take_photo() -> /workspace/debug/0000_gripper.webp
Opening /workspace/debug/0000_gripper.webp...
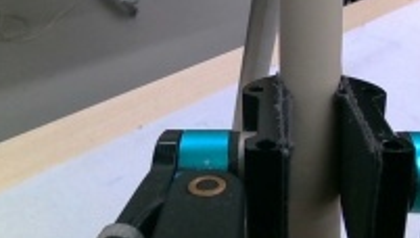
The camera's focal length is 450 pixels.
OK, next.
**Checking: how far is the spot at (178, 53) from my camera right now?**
171.3 centimetres.

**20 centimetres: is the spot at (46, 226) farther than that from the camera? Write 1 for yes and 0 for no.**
1

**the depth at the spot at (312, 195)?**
9.6 centimetres.

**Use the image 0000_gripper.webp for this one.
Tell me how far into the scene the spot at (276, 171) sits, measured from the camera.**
7.6 centimetres.

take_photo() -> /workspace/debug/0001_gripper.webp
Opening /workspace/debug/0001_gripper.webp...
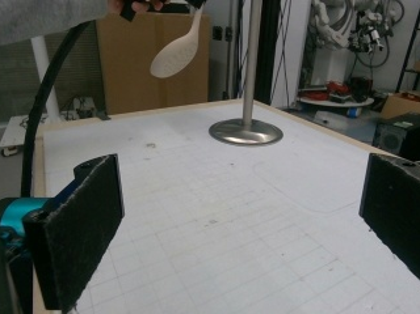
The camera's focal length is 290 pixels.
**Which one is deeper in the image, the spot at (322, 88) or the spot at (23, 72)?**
The spot at (322, 88).

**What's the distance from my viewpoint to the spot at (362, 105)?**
293.0 centimetres.

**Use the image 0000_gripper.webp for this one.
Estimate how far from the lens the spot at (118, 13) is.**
188.4 centimetres.

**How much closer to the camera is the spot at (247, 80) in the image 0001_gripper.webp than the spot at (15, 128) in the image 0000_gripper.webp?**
83.7 centimetres.

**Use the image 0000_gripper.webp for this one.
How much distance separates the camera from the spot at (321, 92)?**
9.0 centimetres.

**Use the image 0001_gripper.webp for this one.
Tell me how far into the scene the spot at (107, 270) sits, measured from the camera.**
25.6 centimetres.

